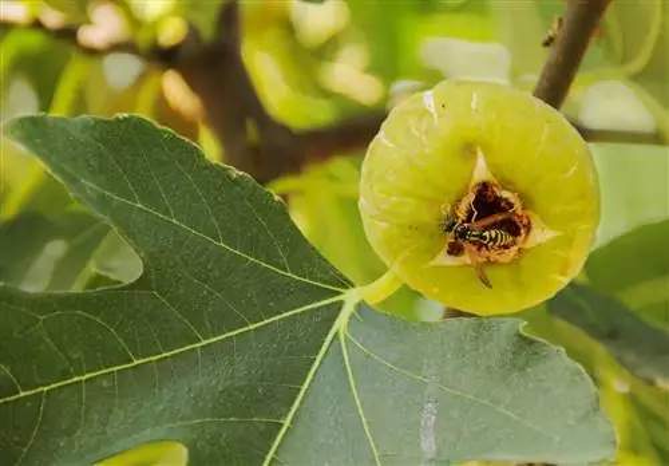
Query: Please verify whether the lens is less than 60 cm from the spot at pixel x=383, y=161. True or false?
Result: True
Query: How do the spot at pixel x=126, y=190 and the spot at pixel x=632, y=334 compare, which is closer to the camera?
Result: spot at pixel x=126, y=190
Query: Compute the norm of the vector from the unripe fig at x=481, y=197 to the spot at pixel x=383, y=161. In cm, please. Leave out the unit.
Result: 2.0
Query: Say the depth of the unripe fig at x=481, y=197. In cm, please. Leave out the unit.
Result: 37.2
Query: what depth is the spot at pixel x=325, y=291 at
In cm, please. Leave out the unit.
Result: 39.2
